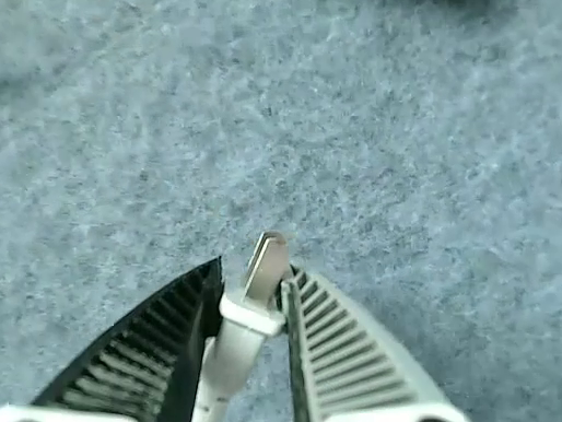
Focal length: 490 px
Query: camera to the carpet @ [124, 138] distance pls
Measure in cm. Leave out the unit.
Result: 16.0
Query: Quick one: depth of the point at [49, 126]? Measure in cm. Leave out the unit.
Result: 16.2
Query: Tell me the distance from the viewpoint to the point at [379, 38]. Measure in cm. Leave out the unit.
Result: 14.7
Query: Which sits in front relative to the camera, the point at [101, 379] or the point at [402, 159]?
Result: point at [101, 379]
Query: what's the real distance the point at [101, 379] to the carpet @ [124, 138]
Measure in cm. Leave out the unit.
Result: 9.4
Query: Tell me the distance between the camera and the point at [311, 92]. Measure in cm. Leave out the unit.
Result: 15.1
